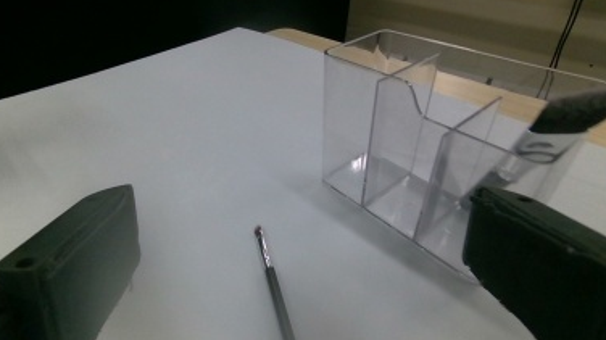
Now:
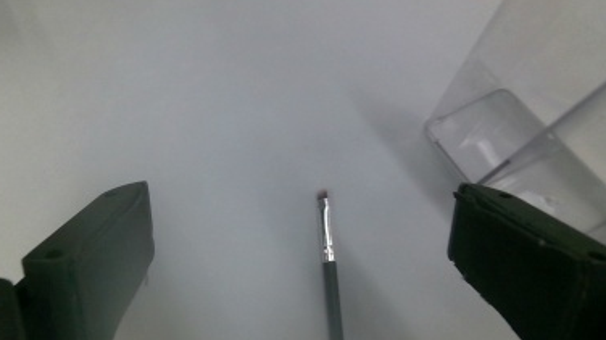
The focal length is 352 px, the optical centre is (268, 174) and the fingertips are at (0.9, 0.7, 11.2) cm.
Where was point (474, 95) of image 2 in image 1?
[348, 157]
